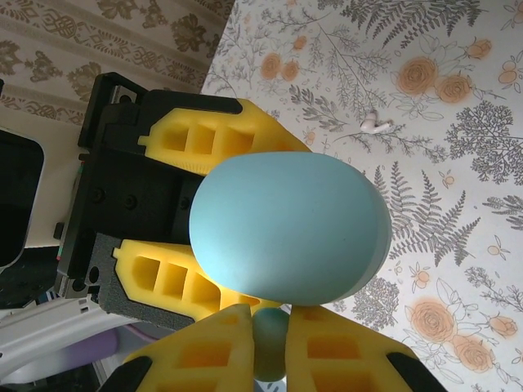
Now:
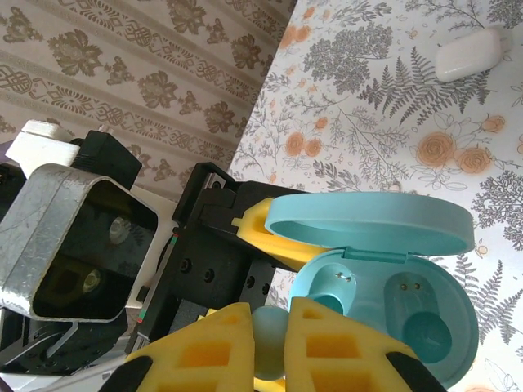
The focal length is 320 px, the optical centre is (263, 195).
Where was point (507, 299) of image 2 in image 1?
[464, 226]
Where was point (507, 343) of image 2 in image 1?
[458, 265]
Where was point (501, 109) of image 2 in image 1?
[489, 32]
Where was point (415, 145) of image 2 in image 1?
[396, 71]
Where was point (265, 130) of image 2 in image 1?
[239, 49]
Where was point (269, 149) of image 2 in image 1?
[243, 71]
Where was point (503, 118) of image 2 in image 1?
[490, 43]
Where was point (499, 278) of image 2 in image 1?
[461, 207]
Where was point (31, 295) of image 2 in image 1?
moved
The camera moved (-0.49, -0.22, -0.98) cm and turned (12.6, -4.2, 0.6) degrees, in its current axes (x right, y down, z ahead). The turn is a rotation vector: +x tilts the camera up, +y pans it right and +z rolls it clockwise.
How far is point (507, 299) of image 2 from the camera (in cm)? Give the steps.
In image 1: (464, 226)
Lens distortion: small
With the camera's turn undone = (464, 226) rotated by (-12.6, 4.2, -0.6) degrees = (510, 301)
Parallax in x = 510 - 507 = 3 px, too small to triangulate
Depth by eye ≈ 28.2 cm
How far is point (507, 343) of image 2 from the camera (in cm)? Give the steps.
In image 1: (458, 265)
Lens distortion: small
With the camera's turn undone = (458, 265) rotated by (-12.6, 4.2, -0.6) degrees = (510, 347)
Parallax in y = 347 - 343 = 4 px, too small to triangulate
Depth by eye ≈ 27.6 cm
